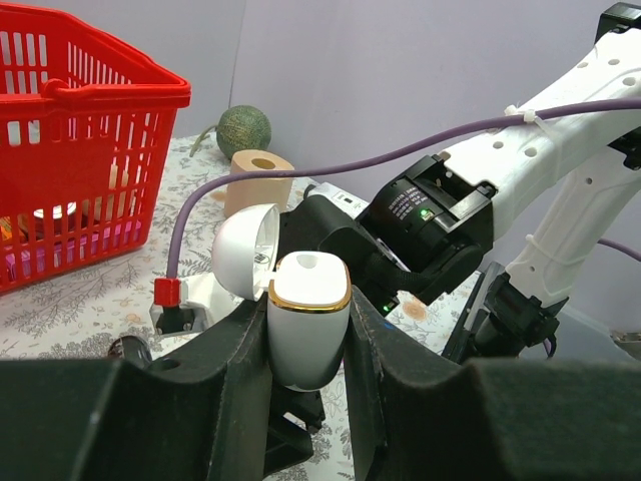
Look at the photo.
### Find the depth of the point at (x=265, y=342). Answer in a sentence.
Judging by eye, the point at (x=265, y=342) is 0.107 m from the camera.

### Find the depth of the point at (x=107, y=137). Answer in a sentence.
Judging by eye, the point at (x=107, y=137) is 0.408 m from the camera.

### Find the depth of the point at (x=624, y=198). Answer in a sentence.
Judging by eye, the point at (x=624, y=198) is 0.387 m from the camera.

